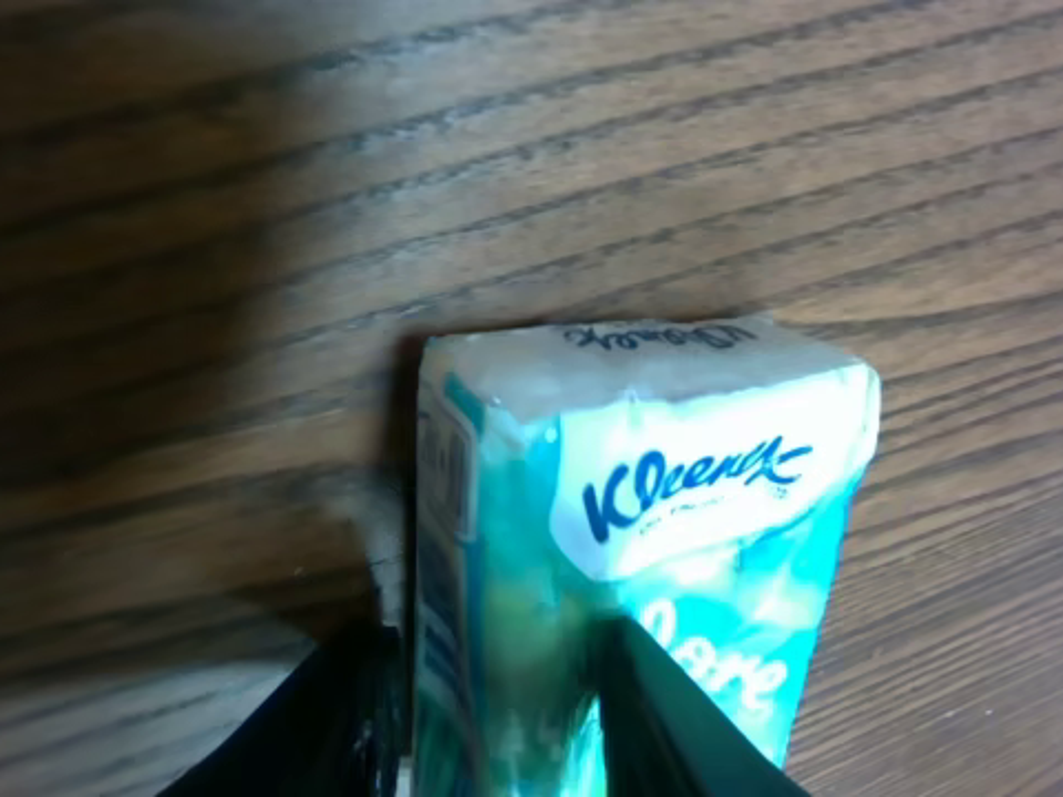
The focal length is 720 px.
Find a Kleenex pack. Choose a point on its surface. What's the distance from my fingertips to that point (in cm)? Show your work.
Where the fingertips would meet: pixel (484, 654), depth ~ 9.5 cm
Kleenex pack: pixel (645, 450), depth ~ 7.3 cm
Forward = object depth - fingertip depth = 7.3 - 9.5 = -2.2 cm
Right of the fingertips ~ 1.7 cm
Down from the fingertips ~ -2.9 cm
Total distance = sqrt(forward**2 + right**2 + down**2) = sqrt((-2.2)**2 + 1.7**2 + (-2.9)**2) = 4.0 cm
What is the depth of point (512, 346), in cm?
8.3
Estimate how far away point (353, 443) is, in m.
0.087
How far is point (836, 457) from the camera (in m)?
0.085
